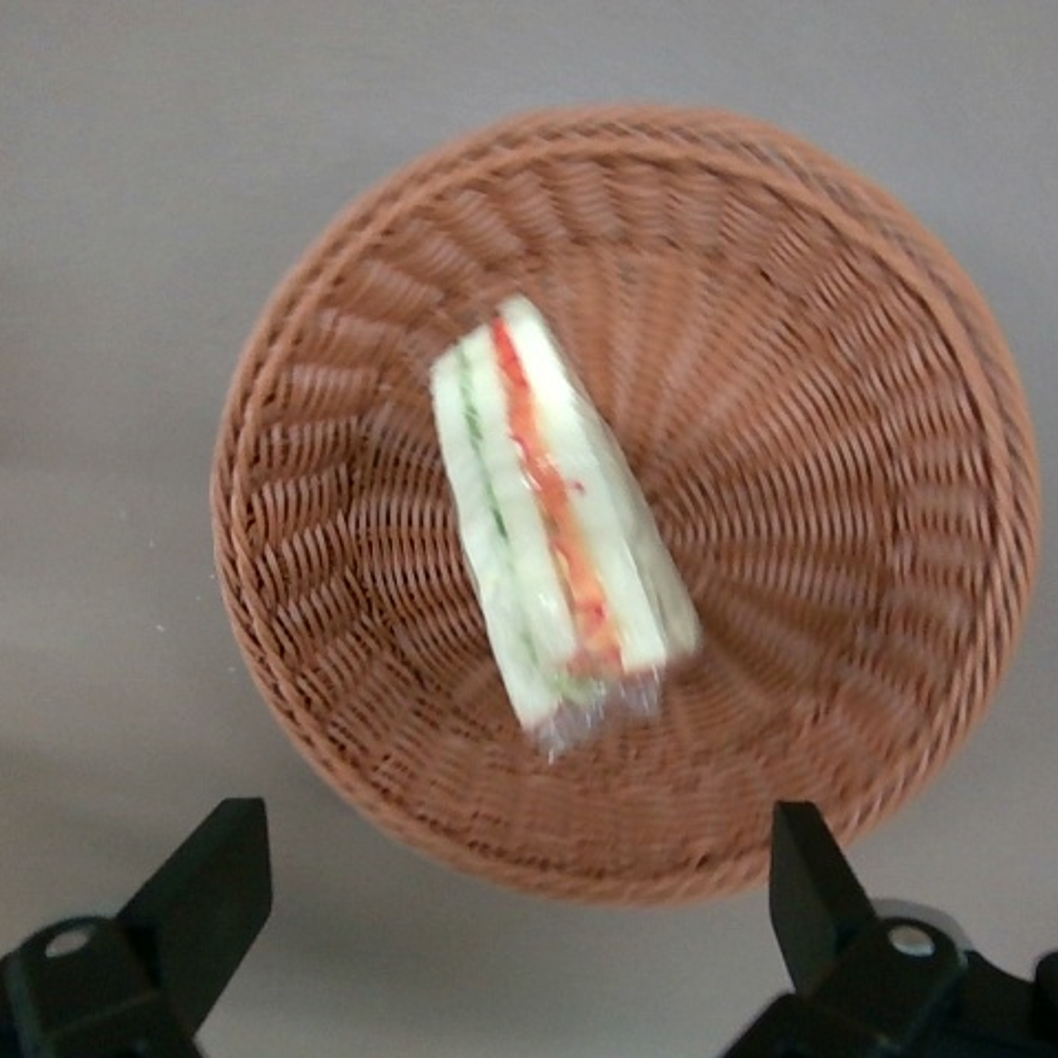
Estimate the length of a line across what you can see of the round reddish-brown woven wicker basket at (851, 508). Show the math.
Actual size ≈ 29.0 cm
Edge pixels: (253, 676), (999, 330)
Size in the image = √((999 − 253)² + (676 − 330)²) = 822 px
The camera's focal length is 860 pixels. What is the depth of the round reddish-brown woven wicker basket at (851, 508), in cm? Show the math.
Distance = focal length × actual size / size in the image = 860 × 29.0 / 822 = 30.3 cm
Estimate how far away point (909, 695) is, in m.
0.32
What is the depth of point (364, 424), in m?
0.34
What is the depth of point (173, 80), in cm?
32.0
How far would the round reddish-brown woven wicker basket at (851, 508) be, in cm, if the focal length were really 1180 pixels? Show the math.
Distance = focal length × actual size / size in the image = 1180 × 29.0 / 822 = 41.6 cm
